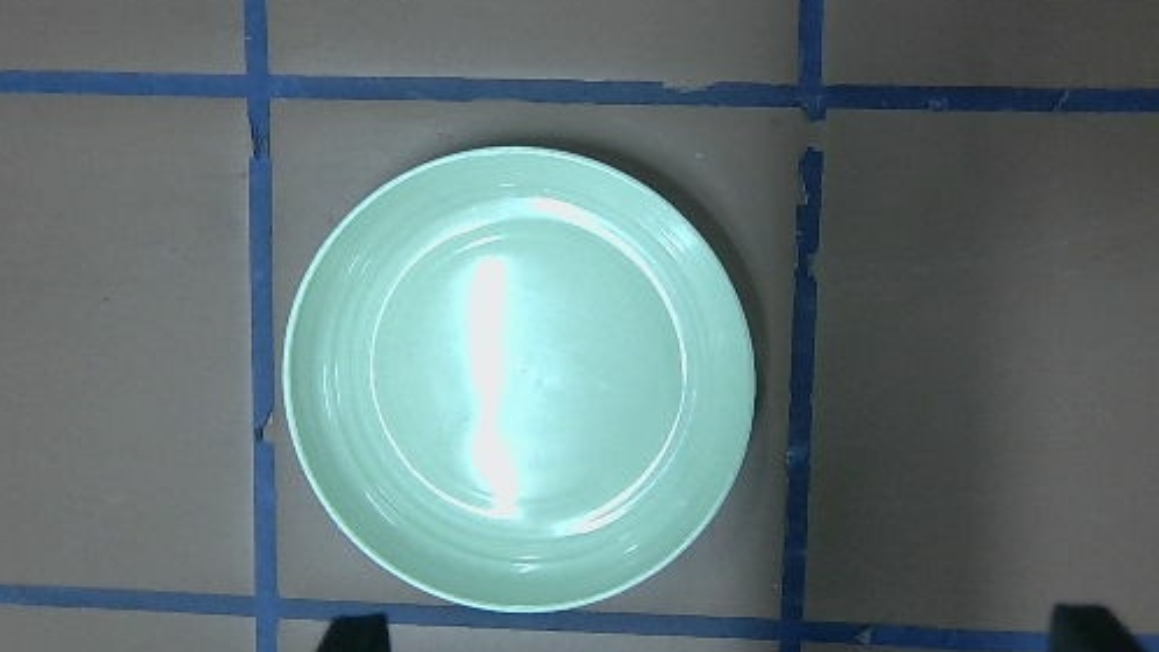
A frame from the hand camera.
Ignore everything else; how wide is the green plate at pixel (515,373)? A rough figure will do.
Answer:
207 mm
